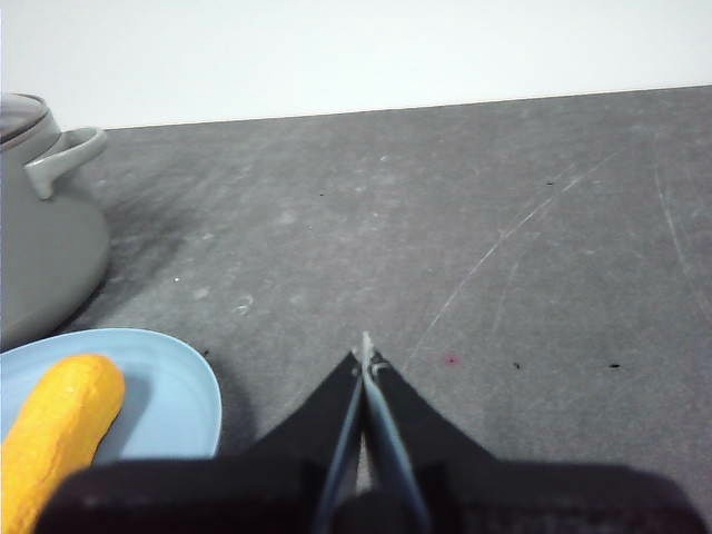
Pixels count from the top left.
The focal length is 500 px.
the point at (648, 314) depth (from camera):
0.32 m
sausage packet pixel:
Not in frame
line length the point at (480, 148) to the point at (12, 480):
0.52 m
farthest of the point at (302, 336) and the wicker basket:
No wicker basket in view
corn pixel:
(61, 428)
pixel of the plate:
(177, 389)
